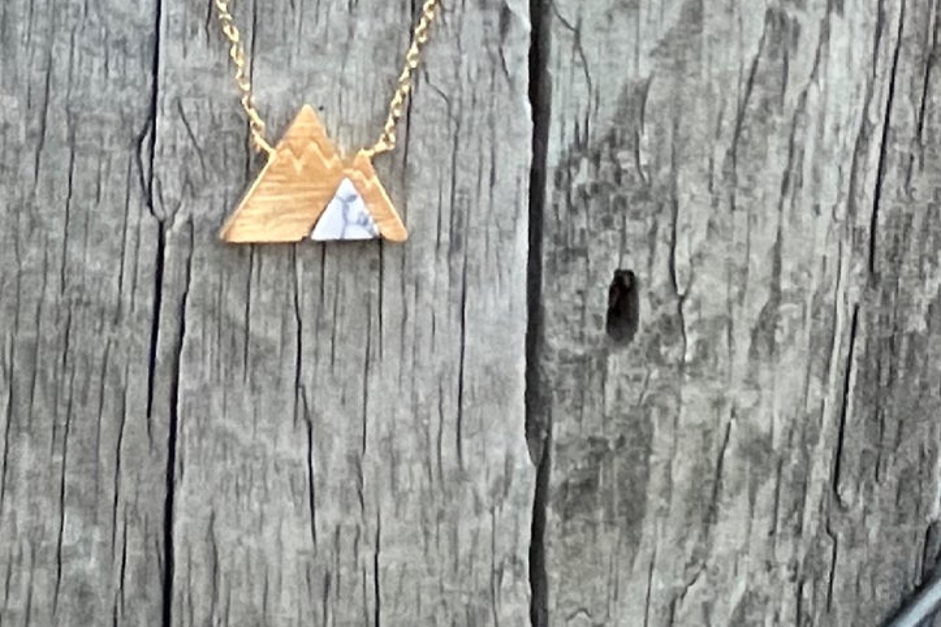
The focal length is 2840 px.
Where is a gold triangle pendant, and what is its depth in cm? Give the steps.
Position in the image: (314, 194)
Edges: (246, 194), (388, 197)
Apparent size = √((388 − 246)² + (197 − 194)²) = 142 px
True size ≈ 1.8 cm
Depth = focal length × true size / apparent size = 2840 × 1.8 / 142 = 36.0 cm
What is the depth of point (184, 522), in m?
0.38
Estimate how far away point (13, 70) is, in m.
0.36
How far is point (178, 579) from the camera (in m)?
0.38
